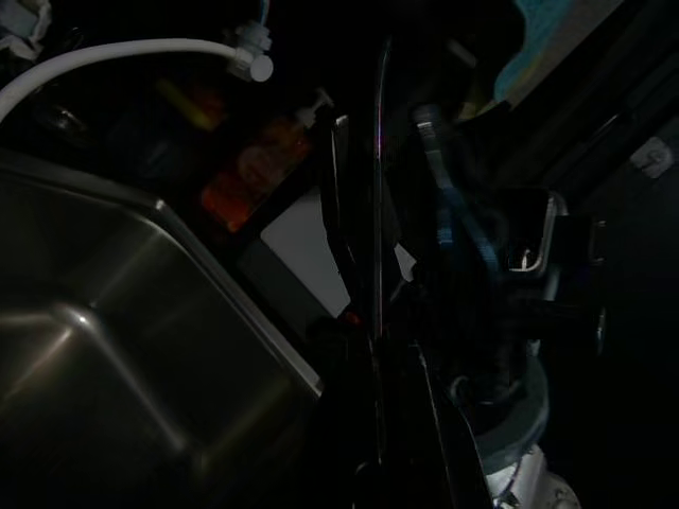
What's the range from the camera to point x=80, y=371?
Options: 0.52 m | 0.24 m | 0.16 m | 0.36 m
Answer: 0.52 m
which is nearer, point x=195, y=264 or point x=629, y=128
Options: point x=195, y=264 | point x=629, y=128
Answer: point x=195, y=264
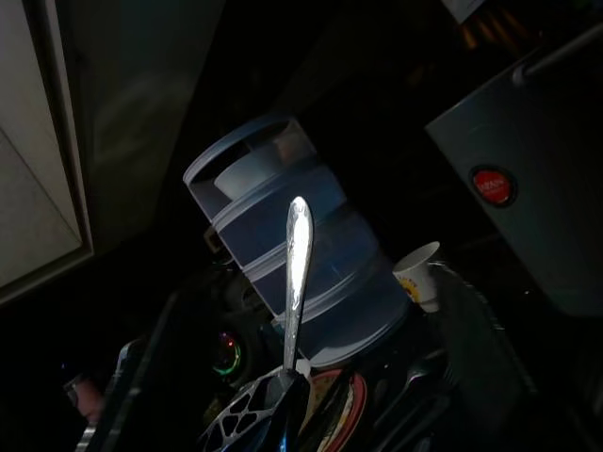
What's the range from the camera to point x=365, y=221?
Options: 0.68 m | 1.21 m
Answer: 0.68 m
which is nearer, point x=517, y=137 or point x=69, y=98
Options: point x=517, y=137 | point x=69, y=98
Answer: point x=517, y=137
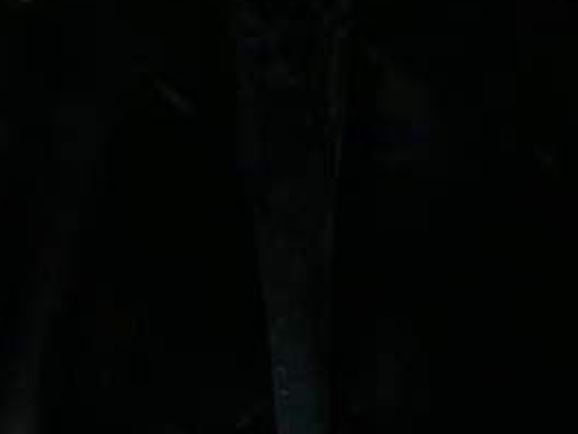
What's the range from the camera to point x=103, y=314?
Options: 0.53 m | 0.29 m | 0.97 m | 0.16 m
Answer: 0.16 m
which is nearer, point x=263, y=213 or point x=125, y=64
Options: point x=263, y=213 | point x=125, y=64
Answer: point x=263, y=213
